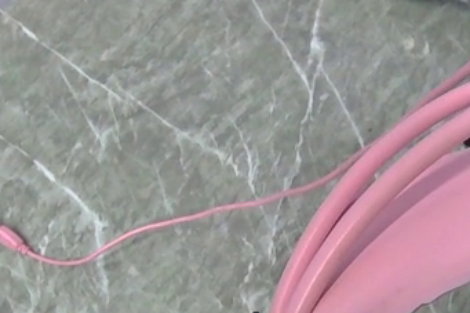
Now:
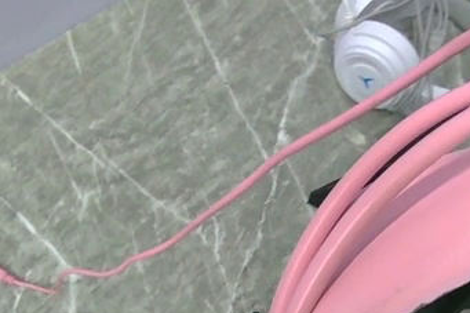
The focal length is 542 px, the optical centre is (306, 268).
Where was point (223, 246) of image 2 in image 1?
[258, 175]
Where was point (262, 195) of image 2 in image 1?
[298, 113]
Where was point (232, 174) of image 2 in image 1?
[261, 93]
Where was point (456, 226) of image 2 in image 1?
moved
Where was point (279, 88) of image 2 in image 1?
out of view
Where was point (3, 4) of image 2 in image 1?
out of view
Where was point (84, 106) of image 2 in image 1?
[94, 36]
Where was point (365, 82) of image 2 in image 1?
out of view
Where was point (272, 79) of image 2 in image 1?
out of view
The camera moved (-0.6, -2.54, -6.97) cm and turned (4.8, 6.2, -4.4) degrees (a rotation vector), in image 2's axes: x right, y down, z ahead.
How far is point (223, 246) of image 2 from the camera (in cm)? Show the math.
Match in image 1: (258, 175)
Lens distortion: small
With the camera's turn undone = (258, 175) rotated by (-4.8, -6.2, 4.4) degrees = (205, 214)
Parallax in y = 214 - 246 = -32 px
Pixels from centre = 214 - 268 = -54 px
Depth = (focal length × move down - pixels from centre × move ahead) / parallax = (542 × (-2.54) - (-54) × (-6.97)) / (-32) = (-1376.68 - 376.38) / (-32) = -1753.06 / (-32) = 54.8 cm
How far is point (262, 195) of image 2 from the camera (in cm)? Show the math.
Match in image 1: (298, 113)
Lens distortion: small
With the camera's turn undone = (298, 113) rotated by (-4.8, -6.2, 4.4) degrees = (250, 158)
Parallax in y = 158 - 195 = -37 px
Pixels from centre = 158 - 268 = -110 px
Depth = (focal length × move down - pixels from centre × move ahead) / parallax = (542 × (-2.54) - (-110) × (-6.97)) / (-37) = (-1376.68 - 766.7) / (-37) = -2143.38 / (-37) = 57.9 cm
